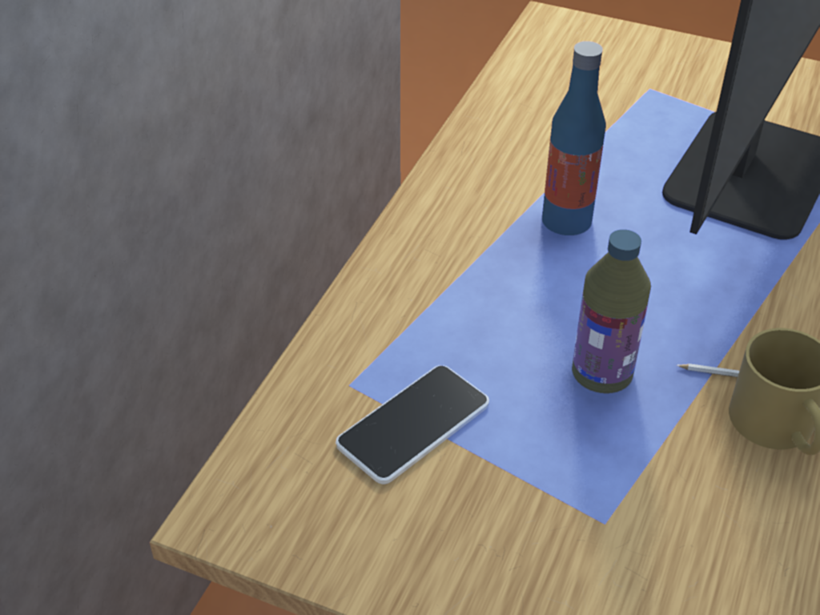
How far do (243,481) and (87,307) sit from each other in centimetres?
29.7

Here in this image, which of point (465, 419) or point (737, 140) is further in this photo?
point (737, 140)

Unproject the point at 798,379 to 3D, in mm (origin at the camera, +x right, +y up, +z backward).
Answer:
(388, -72, -1152)

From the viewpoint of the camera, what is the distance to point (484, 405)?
1149mm

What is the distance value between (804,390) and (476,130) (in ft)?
1.980

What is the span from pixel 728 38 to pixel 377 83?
1.442 meters

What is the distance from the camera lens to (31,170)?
3.579 feet

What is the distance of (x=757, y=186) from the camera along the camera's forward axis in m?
1.404

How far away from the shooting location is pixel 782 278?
129.9cm

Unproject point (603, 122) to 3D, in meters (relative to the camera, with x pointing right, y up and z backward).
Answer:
(0.211, 0.203, -1.263)

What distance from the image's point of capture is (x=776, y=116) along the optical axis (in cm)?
153.0

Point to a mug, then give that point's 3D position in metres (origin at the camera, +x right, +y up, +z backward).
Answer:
(773,403), at (0.341, -0.090, -1.081)

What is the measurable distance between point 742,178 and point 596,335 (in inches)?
16.32

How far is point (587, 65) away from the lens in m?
1.210

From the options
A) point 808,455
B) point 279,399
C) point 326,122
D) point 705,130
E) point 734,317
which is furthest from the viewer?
point 326,122

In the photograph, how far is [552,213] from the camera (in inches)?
52.75

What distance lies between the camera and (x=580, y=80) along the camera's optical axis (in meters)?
1.224

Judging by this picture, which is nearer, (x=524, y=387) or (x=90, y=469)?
(x=524, y=387)
